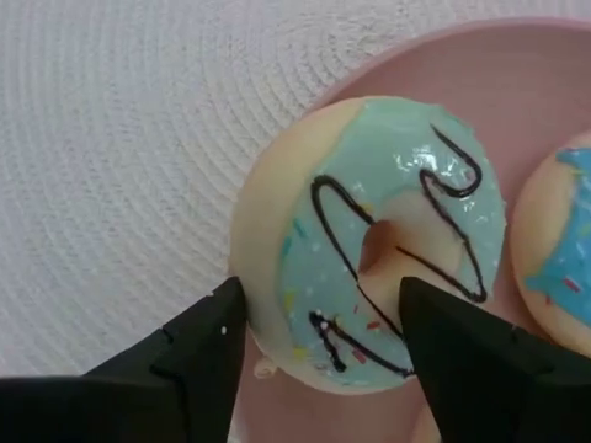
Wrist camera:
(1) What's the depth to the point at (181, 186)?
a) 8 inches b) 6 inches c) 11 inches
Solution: b
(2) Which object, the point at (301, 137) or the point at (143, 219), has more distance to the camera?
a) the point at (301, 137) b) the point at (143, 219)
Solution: b
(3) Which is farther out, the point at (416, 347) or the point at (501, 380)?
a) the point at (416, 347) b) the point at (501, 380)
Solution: a
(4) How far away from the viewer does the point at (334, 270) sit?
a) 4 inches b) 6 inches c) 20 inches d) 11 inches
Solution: a
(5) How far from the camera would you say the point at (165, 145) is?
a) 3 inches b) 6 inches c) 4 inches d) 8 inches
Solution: b
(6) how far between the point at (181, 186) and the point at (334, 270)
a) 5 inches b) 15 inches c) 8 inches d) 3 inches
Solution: d
